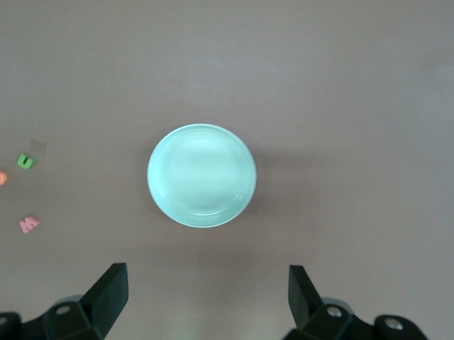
**Question:** Along the approach direction, how far must the gripper still advance to reach the blue plate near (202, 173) in millimeters?
**Answer:** about 365 millimeters

**Question:** Which side of the fingers is the blue plate on, and how far over in millimeters?
**Answer:** left: 36 millimeters

